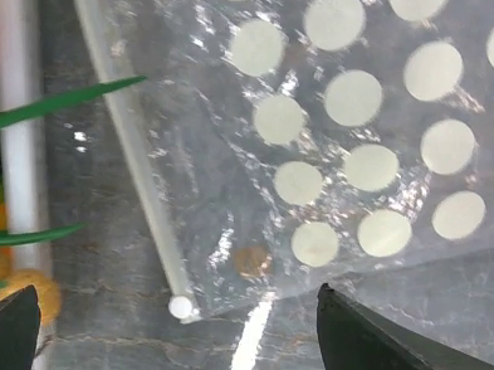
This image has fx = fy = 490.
[request] Looking at this photo, what's the depth of the zip-top bag seen at (373, 118) in inches? Leave out the unit.
[reply] 11.8
[request] From the wrist camera, does the zip-top bag seen at (373, 118) show up left or right of the gripper?
[reply] right
